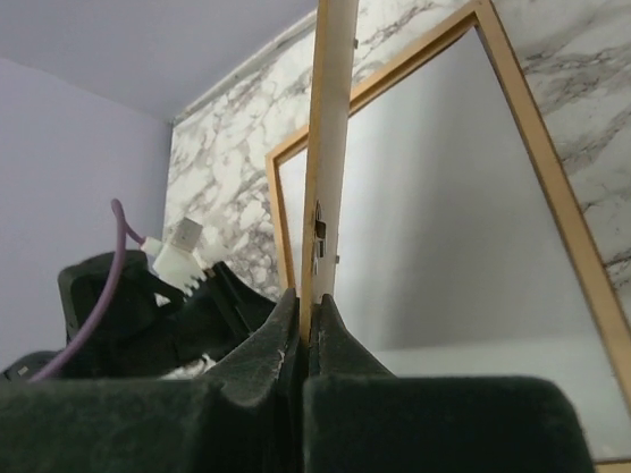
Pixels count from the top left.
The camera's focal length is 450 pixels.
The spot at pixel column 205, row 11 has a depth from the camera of 0.67 m.
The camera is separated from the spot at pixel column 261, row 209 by 0.64 m.
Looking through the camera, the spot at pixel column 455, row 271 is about 0.41 m away.
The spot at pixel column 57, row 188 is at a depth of 0.78 m.
